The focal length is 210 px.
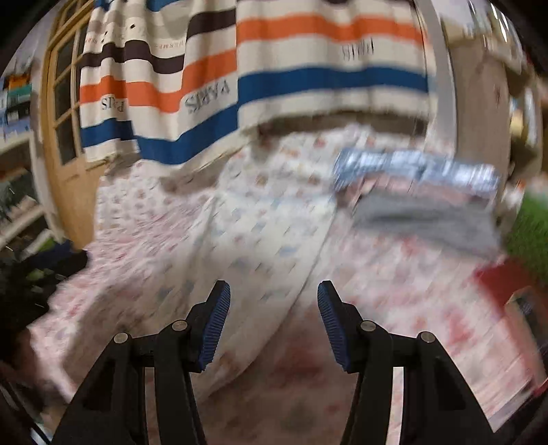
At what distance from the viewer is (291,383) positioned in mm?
143

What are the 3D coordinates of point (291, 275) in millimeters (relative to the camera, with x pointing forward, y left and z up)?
(253, -21, -54)

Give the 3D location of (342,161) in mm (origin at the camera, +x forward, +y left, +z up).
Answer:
(334, -116, 119)

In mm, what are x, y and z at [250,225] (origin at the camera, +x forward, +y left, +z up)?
(361, 41, 8)

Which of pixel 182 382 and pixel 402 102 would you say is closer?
pixel 182 382

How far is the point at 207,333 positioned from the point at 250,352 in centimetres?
11.5

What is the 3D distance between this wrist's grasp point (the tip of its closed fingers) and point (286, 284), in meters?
0.114

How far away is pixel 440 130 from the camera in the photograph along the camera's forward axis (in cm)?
41.7

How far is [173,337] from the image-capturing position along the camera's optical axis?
0.219ft

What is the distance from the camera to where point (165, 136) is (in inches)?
16.22

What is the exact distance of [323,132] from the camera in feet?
1.504

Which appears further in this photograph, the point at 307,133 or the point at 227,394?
the point at 307,133

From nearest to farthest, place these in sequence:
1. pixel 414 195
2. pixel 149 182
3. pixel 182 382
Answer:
pixel 182 382, pixel 414 195, pixel 149 182

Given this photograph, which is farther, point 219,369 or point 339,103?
point 339,103

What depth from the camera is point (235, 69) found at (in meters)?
0.382

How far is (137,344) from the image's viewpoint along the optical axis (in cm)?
6.5

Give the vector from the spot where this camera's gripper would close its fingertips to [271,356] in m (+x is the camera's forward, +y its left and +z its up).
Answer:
(0.035, 0.003, -0.076)

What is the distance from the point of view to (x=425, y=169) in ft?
0.825

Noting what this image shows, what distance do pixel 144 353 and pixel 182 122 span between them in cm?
46.5

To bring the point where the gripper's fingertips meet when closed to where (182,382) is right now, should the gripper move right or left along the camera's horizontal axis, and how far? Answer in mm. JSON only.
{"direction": "left", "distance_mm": 29}

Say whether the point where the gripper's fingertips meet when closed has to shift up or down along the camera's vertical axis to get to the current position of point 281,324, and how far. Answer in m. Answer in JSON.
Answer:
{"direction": "down", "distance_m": 0.057}

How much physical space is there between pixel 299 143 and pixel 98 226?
71.6 centimetres

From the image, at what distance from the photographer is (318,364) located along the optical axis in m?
0.153

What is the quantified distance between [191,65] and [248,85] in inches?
5.61

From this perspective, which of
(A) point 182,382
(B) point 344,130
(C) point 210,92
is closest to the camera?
(A) point 182,382

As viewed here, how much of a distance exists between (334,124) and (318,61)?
0.748 ft

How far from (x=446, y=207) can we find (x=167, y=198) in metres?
0.672
